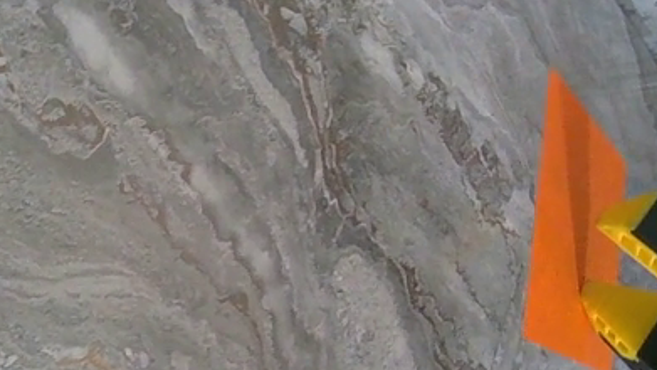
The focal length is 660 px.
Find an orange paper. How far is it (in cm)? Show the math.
Position in the image: (583, 169)
Endpoints: (567, 358), (585, 109)
Span in pixels = √((585 − 567)² + (358 − 109)²) = 250 px
Real span ≈ 19.5 cm
Distance = focal length × real span / span in pixels = 660 × 19.5 / 250 = 51.5 cm
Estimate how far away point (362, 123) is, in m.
0.296
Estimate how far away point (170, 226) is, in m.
0.217
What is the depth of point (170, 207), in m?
0.217
